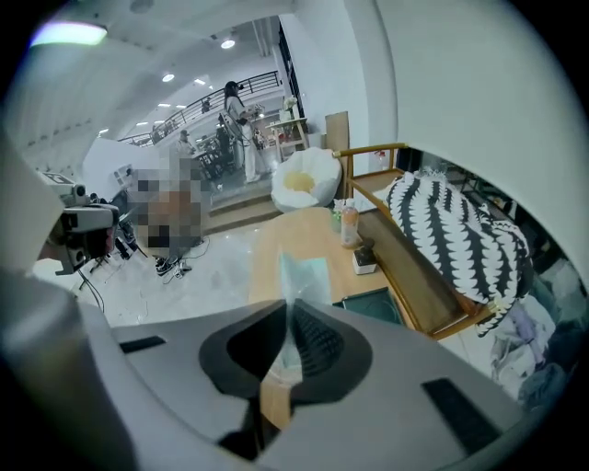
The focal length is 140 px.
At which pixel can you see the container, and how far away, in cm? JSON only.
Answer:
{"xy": [379, 308], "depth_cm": 31.6}

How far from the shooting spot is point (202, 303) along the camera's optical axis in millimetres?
1034

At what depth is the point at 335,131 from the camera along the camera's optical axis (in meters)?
1.24

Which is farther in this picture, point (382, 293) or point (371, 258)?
point (371, 258)

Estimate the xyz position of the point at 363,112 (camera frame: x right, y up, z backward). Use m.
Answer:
(0.483, 0.811, -0.687)

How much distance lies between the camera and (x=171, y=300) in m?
1.09

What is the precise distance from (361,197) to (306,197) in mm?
534

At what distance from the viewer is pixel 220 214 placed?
201.9 centimetres

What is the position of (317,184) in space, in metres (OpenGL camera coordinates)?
(0.287, 0.560, -1.503)

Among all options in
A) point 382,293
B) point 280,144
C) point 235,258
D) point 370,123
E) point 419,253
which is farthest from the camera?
point 280,144

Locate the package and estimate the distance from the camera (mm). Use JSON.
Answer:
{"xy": [302, 275], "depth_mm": 120}

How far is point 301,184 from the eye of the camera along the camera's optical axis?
5.224 ft

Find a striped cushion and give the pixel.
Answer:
(452, 240)

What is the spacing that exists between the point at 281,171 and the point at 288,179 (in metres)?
0.20

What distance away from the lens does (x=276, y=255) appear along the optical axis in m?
0.65

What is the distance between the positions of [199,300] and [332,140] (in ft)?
7.08

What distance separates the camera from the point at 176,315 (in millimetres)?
954

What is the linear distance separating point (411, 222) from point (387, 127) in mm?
898

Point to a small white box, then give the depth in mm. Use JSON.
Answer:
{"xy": [364, 261], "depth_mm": 438}

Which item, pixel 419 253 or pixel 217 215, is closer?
pixel 419 253

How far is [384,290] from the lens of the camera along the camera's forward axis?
0.35m
